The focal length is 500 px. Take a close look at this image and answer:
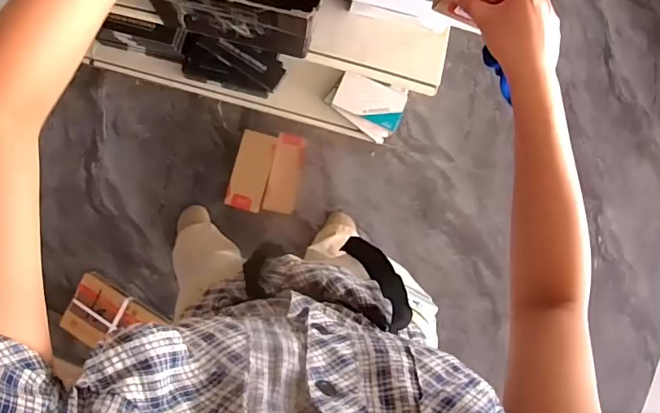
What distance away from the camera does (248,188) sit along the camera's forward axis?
1372 mm

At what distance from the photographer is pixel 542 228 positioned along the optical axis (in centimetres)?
40.7

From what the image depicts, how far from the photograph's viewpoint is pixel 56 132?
1329 mm

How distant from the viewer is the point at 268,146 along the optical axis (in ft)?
4.538

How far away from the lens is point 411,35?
2.990 feet

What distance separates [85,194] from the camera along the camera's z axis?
139.1 centimetres

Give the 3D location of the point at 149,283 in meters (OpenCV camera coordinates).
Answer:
(-0.531, 0.244, 1.420)

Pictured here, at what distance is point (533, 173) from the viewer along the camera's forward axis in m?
0.409

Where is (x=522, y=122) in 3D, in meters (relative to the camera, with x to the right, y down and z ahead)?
(0.171, -0.069, 0.414)

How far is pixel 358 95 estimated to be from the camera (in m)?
1.331

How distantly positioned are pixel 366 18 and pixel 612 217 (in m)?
1.284

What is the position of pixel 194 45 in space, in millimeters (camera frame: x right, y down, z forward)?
(-351, -414, 1209)

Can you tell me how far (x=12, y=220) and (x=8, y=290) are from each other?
0.143ft

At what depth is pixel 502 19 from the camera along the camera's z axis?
1.397 ft
